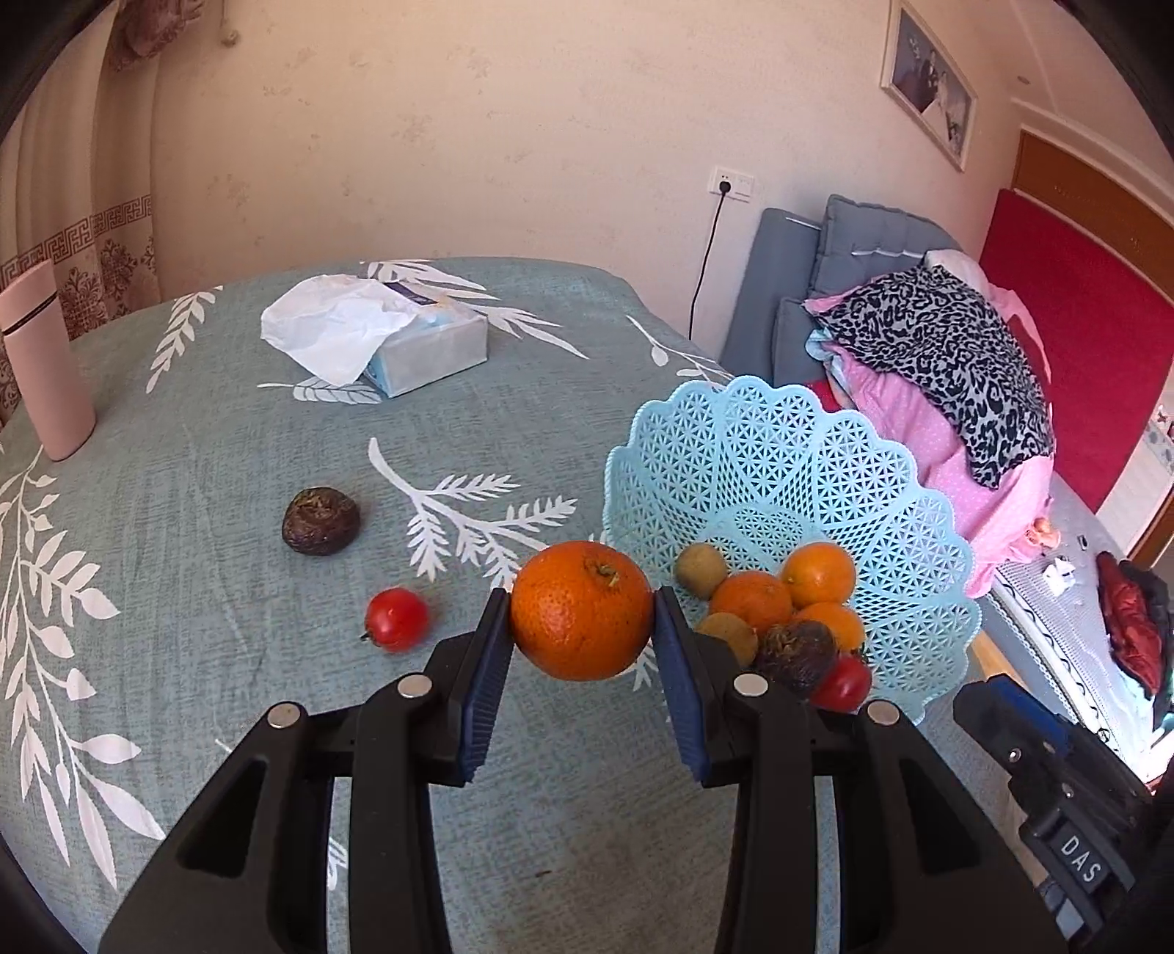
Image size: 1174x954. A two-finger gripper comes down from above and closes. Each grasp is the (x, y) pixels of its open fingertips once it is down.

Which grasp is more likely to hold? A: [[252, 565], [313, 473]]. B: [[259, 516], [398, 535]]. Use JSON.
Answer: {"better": "B", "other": "slips"}

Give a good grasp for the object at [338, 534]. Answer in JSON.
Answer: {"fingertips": [[266, 550], [378, 506]]}

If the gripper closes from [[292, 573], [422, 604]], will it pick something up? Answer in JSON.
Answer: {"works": false, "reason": "finger_hits_object"}

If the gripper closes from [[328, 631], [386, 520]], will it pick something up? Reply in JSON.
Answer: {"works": false, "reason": "misses"}

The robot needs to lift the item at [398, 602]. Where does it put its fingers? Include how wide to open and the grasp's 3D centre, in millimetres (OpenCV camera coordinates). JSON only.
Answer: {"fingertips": [[346, 645], [454, 611]], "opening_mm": 51, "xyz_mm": [-77, 61, 174]}

